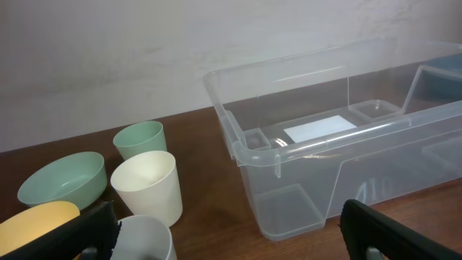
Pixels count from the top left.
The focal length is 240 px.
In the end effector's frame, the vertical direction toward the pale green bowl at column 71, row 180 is down.
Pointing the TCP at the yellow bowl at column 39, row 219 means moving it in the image down.
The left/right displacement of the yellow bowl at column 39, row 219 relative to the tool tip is 25.0 centimetres to the left.
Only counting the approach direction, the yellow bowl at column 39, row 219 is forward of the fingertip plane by 14.9 centimetres.
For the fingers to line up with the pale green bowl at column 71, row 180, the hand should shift 28.7 centimetres to the left.
